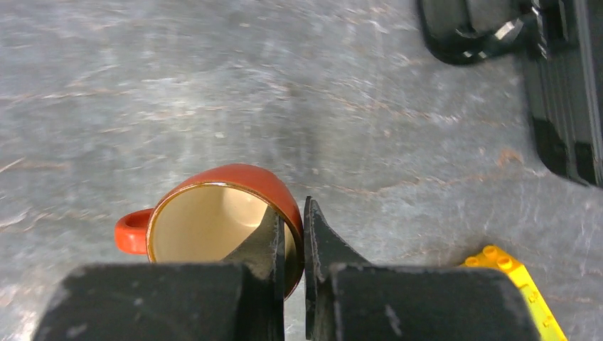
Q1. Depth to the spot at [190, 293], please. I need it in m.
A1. Approximately 0.032 m.

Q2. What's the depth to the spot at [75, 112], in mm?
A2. Approximately 209 mm.

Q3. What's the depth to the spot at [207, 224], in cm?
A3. Approximately 14.8 cm.

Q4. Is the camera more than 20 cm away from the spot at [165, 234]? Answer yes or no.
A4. No.

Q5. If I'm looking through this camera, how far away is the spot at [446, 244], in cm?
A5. Approximately 24.1 cm.

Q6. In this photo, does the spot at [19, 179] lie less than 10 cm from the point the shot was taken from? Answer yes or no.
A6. No.

